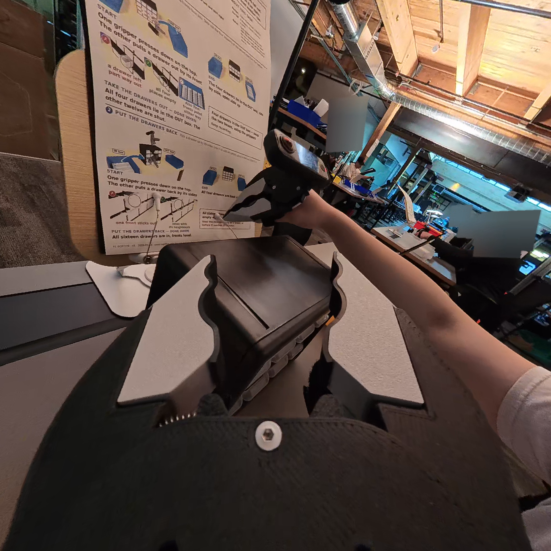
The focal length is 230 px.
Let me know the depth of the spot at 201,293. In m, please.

Around 0.099 m.

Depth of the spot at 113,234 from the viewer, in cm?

Around 29.3 cm.

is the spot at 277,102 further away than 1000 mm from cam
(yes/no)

Yes.

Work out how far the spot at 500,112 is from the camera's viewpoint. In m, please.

Around 4.255 m.

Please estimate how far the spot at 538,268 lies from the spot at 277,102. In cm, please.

Around 209.1 cm.

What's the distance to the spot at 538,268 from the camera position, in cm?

Around 143.0 cm.

